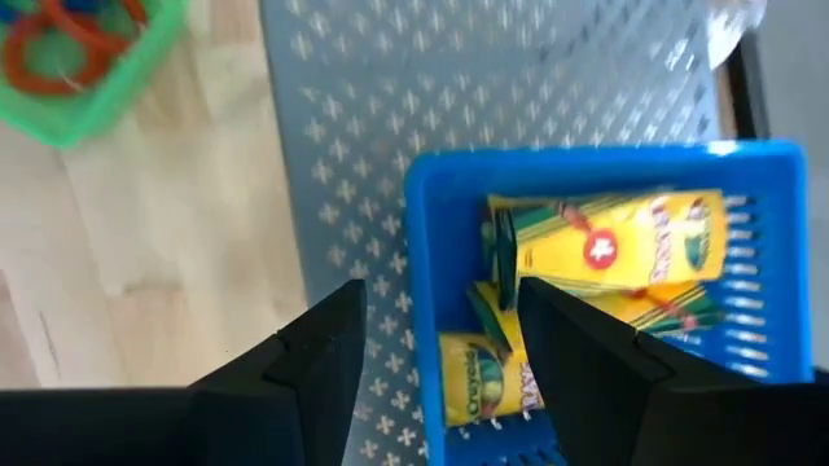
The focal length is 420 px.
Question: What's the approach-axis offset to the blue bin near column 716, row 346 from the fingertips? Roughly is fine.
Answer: about 0.05 meters

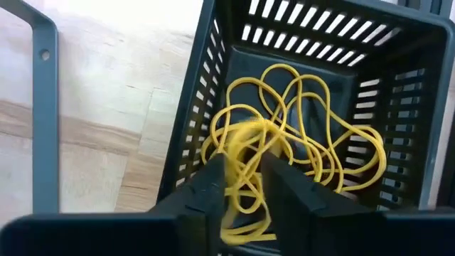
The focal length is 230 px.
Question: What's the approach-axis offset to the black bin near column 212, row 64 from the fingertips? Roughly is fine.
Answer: about 0.03 meters

